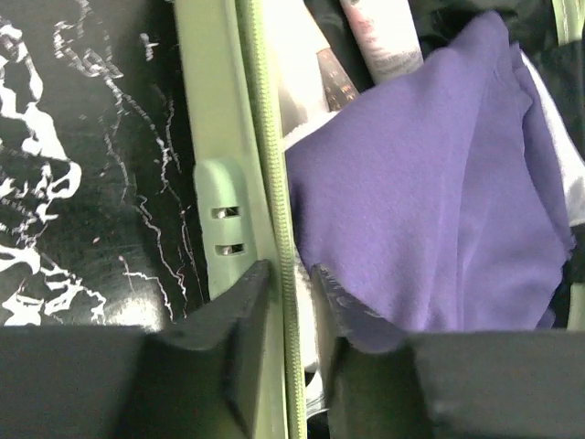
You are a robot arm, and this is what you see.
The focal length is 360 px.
you're the gripper. is the white bottle at pixel (380, 23) less than 100 mm from your fingertips? Reply YES or NO.
Answer: NO
sideways move needed to align with the zipper at pixel (262, 89)? Give it in mm.
Answer: left by 10 mm
How far back from the lens is the zipper at pixel (262, 89)? Give it in mm.
Answer: 131 mm
